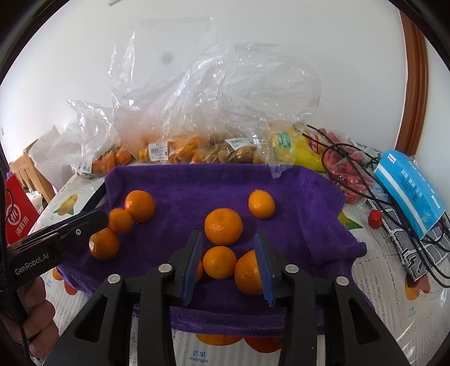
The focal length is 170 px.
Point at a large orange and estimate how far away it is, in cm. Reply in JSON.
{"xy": [224, 228], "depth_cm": 17.3}
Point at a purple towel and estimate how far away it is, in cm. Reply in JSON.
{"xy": [303, 228], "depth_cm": 18.4}
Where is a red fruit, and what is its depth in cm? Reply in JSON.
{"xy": [375, 221], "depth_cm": 17.8}
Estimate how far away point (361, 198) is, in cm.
21.4
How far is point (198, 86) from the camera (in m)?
0.21
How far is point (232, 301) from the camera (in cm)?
13.7
